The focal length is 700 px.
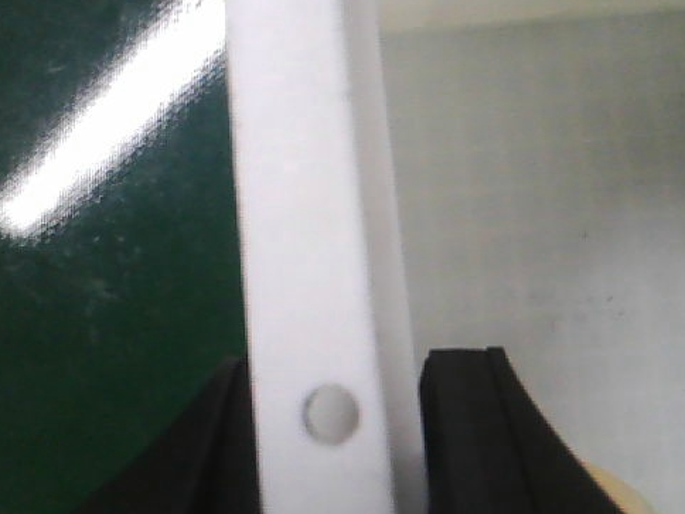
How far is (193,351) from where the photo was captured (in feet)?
0.977

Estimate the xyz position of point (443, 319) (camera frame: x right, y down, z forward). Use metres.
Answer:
(0.042, 0.026, 0.289)

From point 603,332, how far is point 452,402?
0.216m

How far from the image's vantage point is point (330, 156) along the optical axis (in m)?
0.087

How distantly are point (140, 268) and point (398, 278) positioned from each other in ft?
0.755

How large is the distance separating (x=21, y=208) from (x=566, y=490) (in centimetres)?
28.0

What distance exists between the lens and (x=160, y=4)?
314 millimetres

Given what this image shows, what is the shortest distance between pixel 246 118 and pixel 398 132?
0.695 feet

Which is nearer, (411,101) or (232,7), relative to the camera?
(232,7)

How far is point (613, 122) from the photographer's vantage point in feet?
0.967

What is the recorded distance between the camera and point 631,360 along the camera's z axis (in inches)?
11.35

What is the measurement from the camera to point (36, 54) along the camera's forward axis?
30.9 cm

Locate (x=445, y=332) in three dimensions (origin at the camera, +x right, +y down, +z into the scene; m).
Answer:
(0.042, 0.031, 0.289)

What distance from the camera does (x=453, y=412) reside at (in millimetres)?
91

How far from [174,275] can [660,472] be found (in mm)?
215

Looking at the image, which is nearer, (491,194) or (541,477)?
(541,477)

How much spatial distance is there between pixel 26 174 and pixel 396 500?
0.897 feet

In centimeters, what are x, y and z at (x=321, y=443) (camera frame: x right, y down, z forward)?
(-0.2, 2.1, 7.9)

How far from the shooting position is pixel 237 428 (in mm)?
94

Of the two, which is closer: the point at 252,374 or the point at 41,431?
the point at 252,374

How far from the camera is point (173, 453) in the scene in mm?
86
